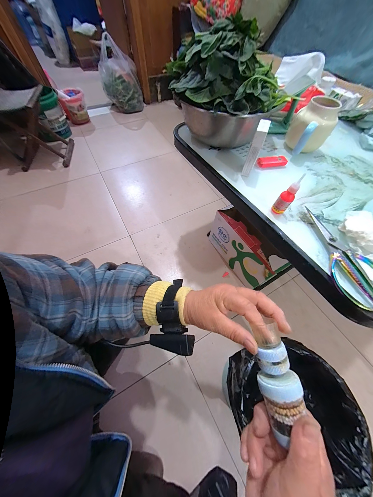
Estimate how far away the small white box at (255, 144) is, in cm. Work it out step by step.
Edge pixels: (266, 119), (244, 176)
True size ~ 13.8 cm
Apparent size = sqrt((266 - 244)**2 + (176 - 119)**2) = 61 px
Focal length ~ 160 px
Depth = focal length * true size / apparent size = 160 * 13.8 / 61 = 36.2 cm
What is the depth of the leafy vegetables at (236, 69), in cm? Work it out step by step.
Edge pixels: (165, 71), (259, 27)
True size ~ 21.9 cm
Apparent size = sqrt((259 - 165)**2 + (71 - 27)**2) = 104 px
Depth = focal length * true size / apparent size = 160 * 21.9 / 104 = 33.7 cm
